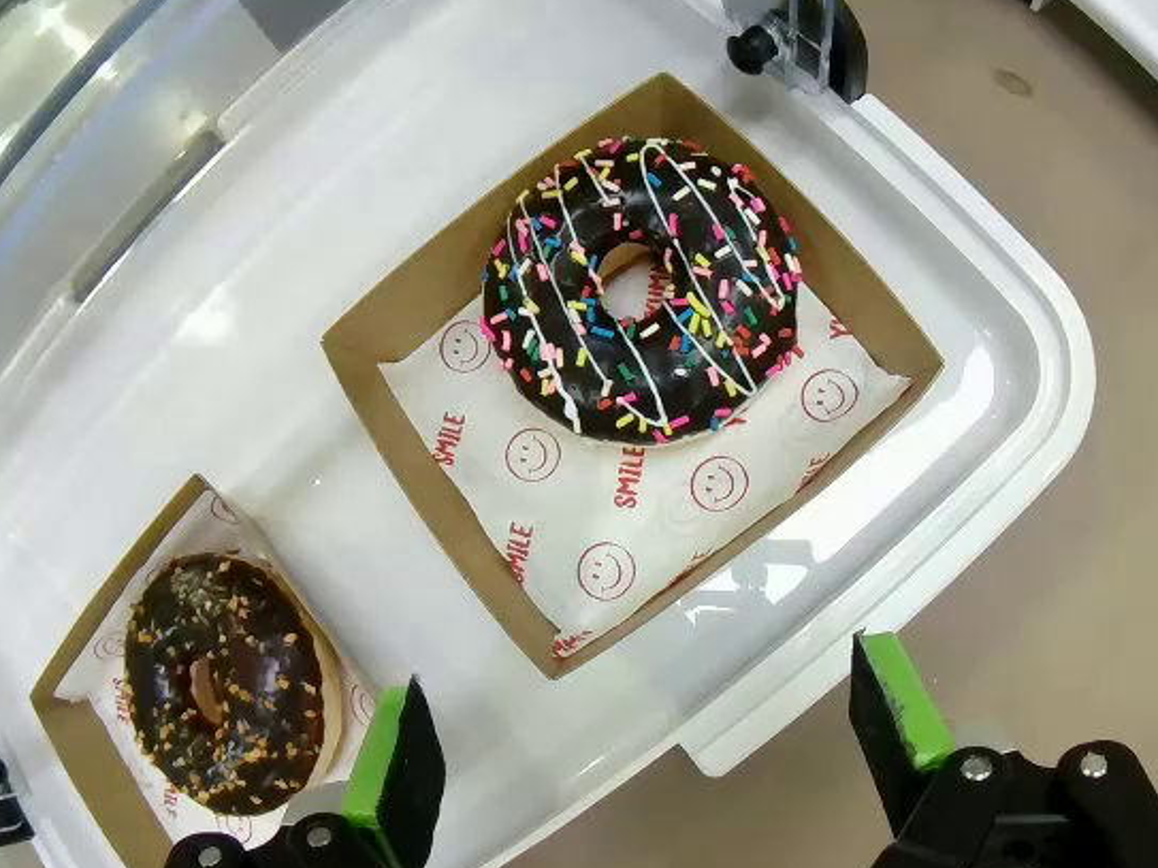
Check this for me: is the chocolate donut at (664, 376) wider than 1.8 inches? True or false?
True

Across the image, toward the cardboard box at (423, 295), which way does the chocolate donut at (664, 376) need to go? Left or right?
left

